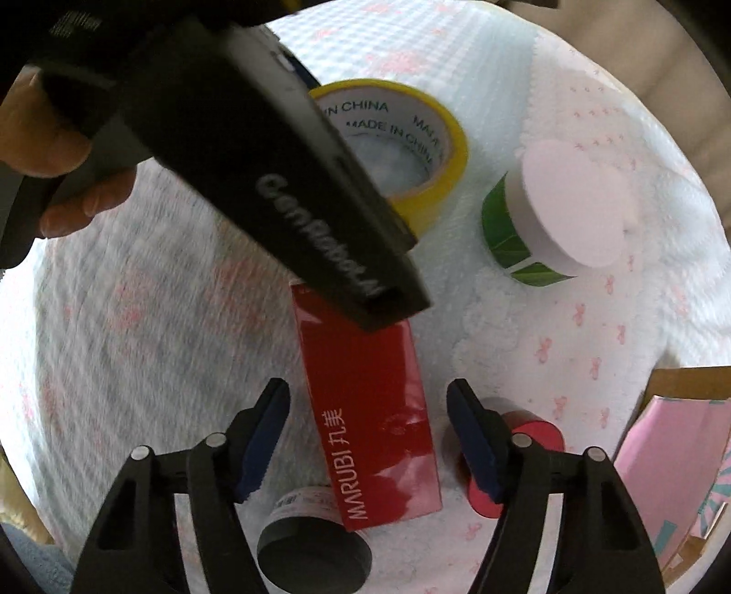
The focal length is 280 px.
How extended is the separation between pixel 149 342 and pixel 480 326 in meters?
0.177

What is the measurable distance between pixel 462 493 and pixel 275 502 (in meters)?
0.096

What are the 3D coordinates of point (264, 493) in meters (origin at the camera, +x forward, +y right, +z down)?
(0.113, -0.051, 0.091)

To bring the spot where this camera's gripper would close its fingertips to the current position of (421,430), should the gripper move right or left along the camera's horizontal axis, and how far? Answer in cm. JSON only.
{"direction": "right", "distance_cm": 1.8}

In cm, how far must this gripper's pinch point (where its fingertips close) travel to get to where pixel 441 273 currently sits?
6.6

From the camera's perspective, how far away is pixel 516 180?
0.101 meters

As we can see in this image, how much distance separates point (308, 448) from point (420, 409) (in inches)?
2.39

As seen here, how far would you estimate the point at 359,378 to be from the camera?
0.091 meters

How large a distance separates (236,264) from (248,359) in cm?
4.8

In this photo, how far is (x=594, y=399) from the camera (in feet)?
0.405

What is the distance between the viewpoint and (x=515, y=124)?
146 mm

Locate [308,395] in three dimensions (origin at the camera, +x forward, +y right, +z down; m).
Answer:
(0.121, -0.026, 0.038)

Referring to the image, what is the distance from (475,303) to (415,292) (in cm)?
6.9

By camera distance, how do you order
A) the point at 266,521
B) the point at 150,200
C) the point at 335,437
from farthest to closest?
the point at 150,200 → the point at 266,521 → the point at 335,437

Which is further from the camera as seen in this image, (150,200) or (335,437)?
(150,200)

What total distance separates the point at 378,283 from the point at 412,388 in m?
0.041

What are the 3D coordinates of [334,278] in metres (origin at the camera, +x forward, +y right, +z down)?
(0.068, -0.008, -0.008)

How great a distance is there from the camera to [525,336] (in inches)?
5.05

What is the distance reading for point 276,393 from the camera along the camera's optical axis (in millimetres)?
101

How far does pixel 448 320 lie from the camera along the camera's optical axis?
128 mm

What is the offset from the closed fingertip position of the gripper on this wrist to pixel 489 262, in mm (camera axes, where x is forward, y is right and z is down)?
(4, 63, -63)

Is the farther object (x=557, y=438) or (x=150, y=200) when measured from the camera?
(x=150, y=200)

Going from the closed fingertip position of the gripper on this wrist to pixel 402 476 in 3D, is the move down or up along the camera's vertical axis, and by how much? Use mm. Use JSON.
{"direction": "down", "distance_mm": 22}

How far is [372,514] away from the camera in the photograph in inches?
3.24

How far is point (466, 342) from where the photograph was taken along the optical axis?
127 millimetres

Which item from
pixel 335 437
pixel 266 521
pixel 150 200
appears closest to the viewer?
pixel 335 437
